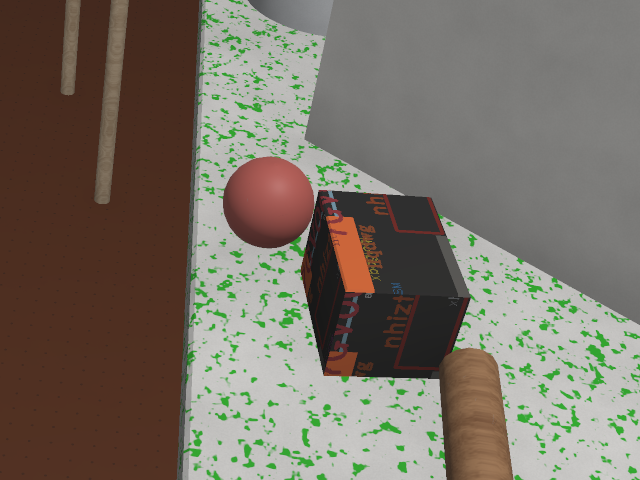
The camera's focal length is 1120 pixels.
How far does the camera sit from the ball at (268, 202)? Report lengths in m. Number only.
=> 0.503
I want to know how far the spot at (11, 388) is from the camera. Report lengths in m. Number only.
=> 1.628
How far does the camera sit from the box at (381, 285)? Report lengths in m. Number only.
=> 0.447
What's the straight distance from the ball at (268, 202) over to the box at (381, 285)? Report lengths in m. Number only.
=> 0.081
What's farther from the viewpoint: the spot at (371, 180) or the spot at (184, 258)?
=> spot at (184, 258)
